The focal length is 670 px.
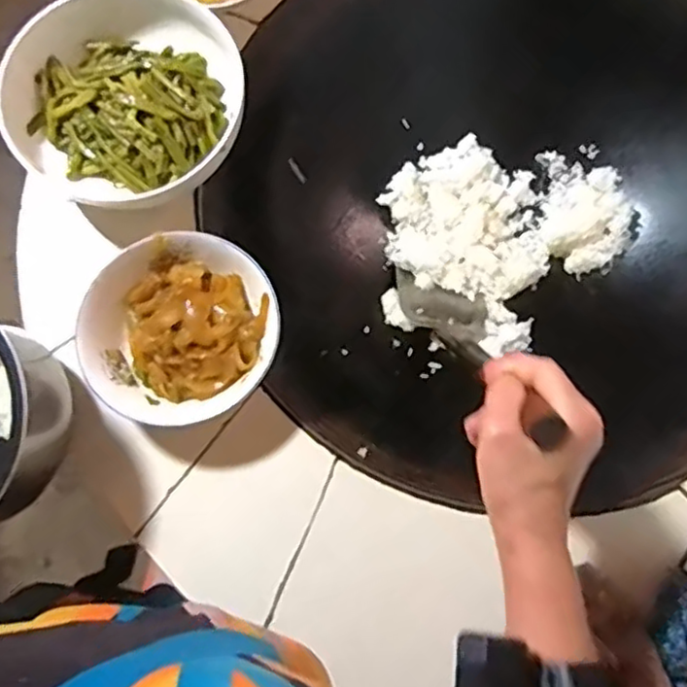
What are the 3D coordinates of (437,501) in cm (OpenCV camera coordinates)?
(7.8, 12.7, 55.0)

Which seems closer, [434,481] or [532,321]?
[434,481]

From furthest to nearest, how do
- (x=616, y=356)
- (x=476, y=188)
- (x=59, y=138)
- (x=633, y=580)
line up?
(x=476, y=188) > (x=616, y=356) > (x=59, y=138) > (x=633, y=580)

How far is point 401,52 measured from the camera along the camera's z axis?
0.721 meters

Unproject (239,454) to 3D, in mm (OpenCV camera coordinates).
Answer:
(-85, 90, 564)

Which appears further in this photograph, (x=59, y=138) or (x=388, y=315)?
(x=388, y=315)

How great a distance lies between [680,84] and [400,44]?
30.5 cm

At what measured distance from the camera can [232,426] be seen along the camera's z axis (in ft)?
1.860

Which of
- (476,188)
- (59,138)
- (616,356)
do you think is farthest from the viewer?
(476,188)

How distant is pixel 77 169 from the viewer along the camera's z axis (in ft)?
1.916

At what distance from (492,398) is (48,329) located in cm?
38.9

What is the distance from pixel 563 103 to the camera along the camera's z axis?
2.426 ft

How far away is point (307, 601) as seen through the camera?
537mm

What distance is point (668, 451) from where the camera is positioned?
576mm

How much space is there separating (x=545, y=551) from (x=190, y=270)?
338mm

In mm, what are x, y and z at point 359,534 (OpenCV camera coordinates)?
(13, 152, 546)

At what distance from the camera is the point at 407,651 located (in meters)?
0.520

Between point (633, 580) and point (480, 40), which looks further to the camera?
point (480, 40)

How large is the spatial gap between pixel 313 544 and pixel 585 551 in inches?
8.52

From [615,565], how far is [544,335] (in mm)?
273

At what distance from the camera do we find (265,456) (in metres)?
0.563

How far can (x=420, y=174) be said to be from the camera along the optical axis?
76.1 centimetres

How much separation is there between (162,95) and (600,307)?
0.495 m
